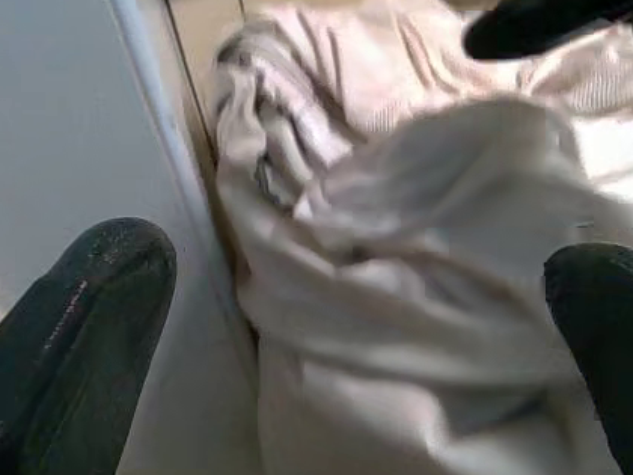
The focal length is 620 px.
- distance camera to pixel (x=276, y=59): 41 cm
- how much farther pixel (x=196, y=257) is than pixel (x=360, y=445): 9 cm
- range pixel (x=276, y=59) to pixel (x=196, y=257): 14 cm
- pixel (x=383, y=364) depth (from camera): 30 cm
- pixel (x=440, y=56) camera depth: 46 cm
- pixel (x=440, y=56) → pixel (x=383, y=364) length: 26 cm
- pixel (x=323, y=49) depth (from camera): 41 cm
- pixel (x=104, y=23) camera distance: 28 cm
